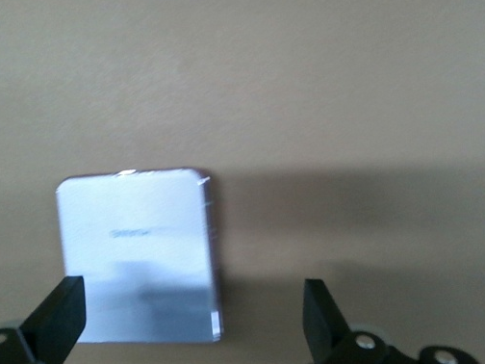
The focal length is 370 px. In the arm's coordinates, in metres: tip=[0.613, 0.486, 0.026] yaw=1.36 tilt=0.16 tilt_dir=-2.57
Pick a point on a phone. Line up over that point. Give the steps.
Phone: pixel (138, 232)
Spot straight below the gripper: (202, 278)
Gap right in the picture: about -0.031 m
Gap up in the picture: about 0.022 m
Picture right, in the arm's axes = (cos(yaw), sin(yaw)) = (cos(1.36), sin(1.36)) = (0.209, 0.978)
Picture up, in the arm's axes = (-sin(yaw), cos(yaw)) = (-0.978, 0.209)
Move = gap right * picture right + gap up * picture up = -0.031 * (0.209, 0.978) + 0.022 * (-0.978, 0.209) = (-0.028, -0.026) m
New position = tip + move = (0.613, 0.486) + (-0.028, -0.026) = (0.585, 0.460) m
Length of the move = sqrt((-0.028)^2 + (-0.026)^2) = 0.038 m
Lined up already (within 0.02 m)? 0.038 >= 0.02, so no
